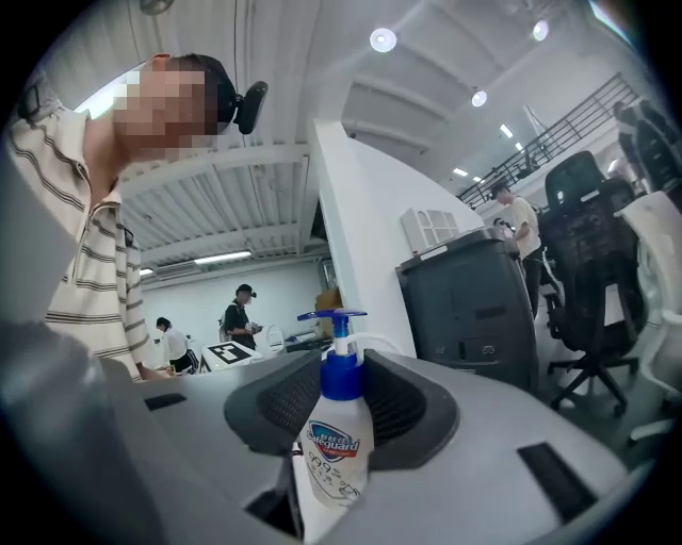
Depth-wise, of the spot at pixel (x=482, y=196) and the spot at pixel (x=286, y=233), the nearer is the spot at pixel (x=286, y=233).
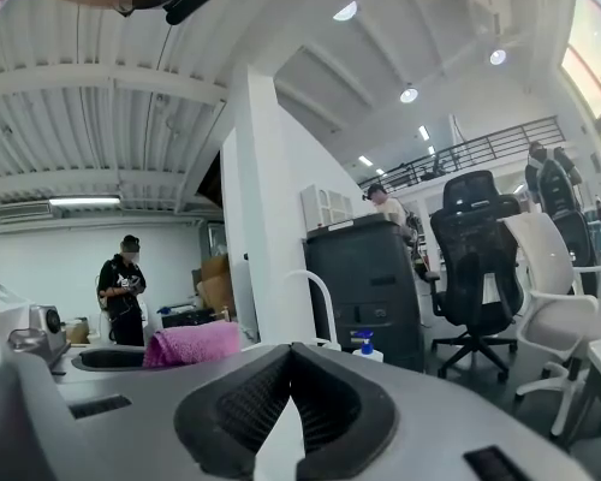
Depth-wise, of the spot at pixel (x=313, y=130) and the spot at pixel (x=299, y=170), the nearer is the spot at pixel (x=299, y=170).
